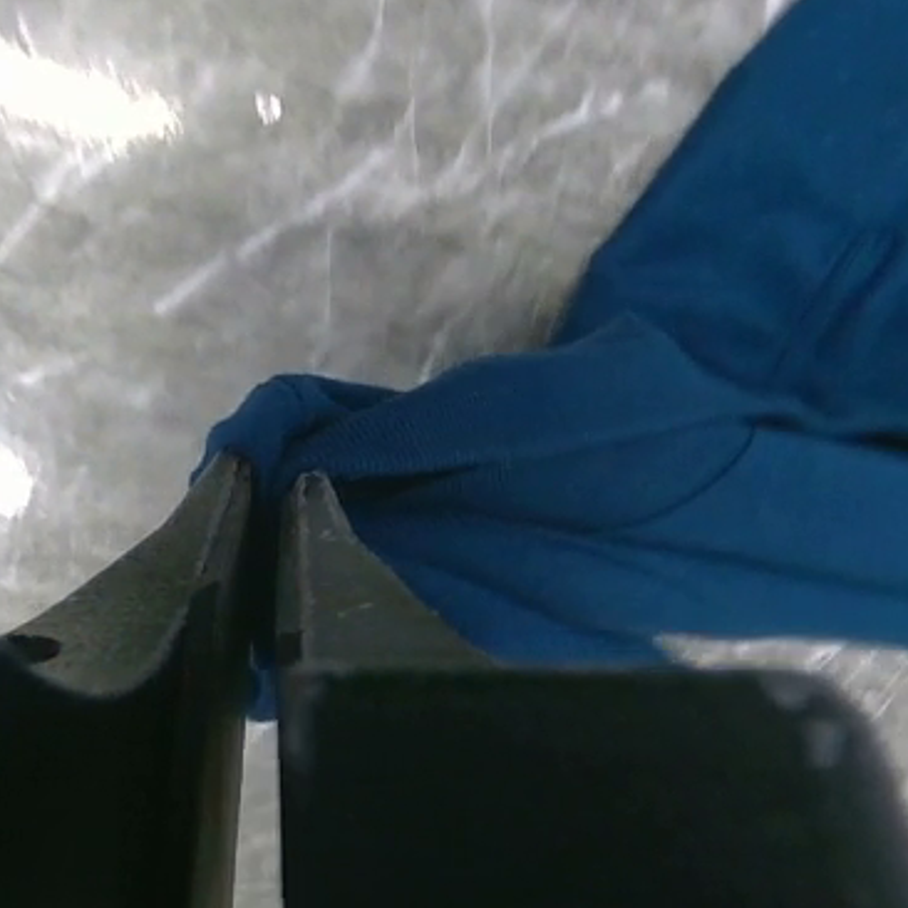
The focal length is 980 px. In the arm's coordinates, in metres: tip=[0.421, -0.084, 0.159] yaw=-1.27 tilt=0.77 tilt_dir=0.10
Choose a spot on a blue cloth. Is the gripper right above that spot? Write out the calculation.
Blue cloth: at (864, 254)
Spot straight below the gripper: (203, 354)
Offset right in the image ≈ 0.201 m
Offset up in the image ≈ 0.032 m
Image right, in the arm's axes = (cos(yaw), sin(yaw)) = (cos(-1.27), sin(-1.27)) = (0.296, -0.955)
Image up, in the arm's axes = (-sin(yaw), cos(yaw)) = (0.955, 0.296)
Move = offset right × image right + offset up × image up = 0.201 × (0.296, -0.955) + 0.032 × (0.955, 0.296) = (0.090, -0.182) m
Goal = tip + move = (0.421, -0.084) + (0.090, -0.182) = (0.511, -0.266) m
Distance to move = √(0.090² + (-0.182)²) = 0.203 m
Lined up (within 0.02 m)? 0.203 ≥ 0.02, so no
